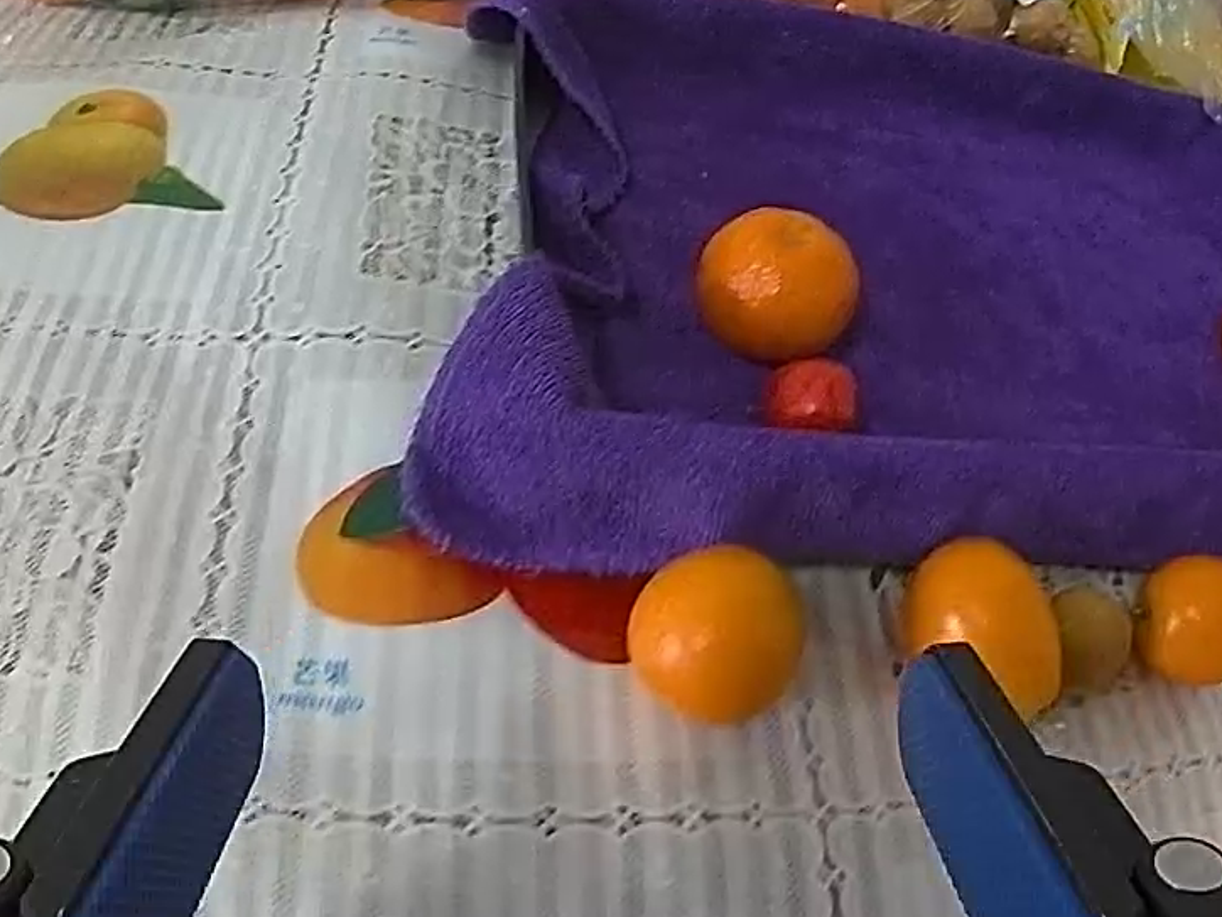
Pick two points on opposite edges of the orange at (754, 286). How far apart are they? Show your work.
Real span ≈ 4.2 cm
Endpoints: (696, 286), (859, 286)
Apparent span = 859 - 696 = 163 px
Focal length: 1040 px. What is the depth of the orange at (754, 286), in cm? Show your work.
Distance from the camera = focal length * real span / apparent span = 1040 * 4.2 / 163 = 26.8 cm
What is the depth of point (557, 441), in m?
0.199
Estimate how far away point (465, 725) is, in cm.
19.2
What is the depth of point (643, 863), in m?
0.178
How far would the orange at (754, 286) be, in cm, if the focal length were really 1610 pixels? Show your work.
Distance from the camera = focal length * real span / apparent span = 1610 * 4.2 / 163 = 41.5 cm
